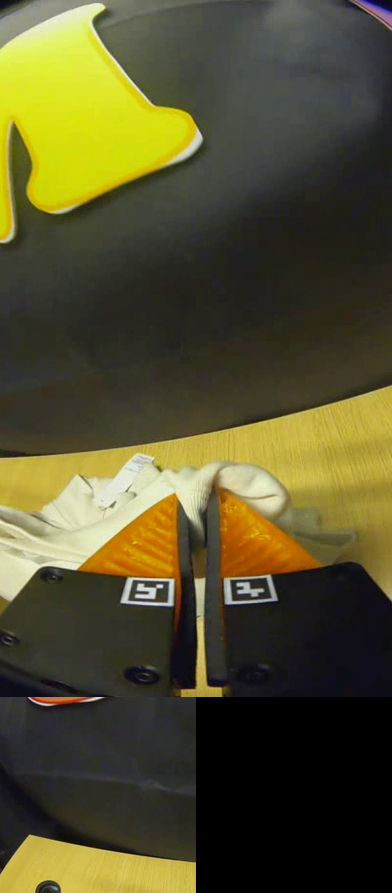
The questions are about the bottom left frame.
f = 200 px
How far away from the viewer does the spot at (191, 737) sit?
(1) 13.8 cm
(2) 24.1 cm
(2) 24.1 cm
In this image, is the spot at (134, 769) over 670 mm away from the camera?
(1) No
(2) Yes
(1) No
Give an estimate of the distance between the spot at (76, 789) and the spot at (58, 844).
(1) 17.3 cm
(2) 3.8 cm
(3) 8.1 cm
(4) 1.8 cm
(1) 17.3 cm
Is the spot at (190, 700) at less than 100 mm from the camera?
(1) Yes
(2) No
(2) No
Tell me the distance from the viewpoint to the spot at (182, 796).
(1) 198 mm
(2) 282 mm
(2) 282 mm
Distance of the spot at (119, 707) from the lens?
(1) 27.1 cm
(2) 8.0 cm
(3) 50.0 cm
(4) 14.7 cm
(1) 27.1 cm
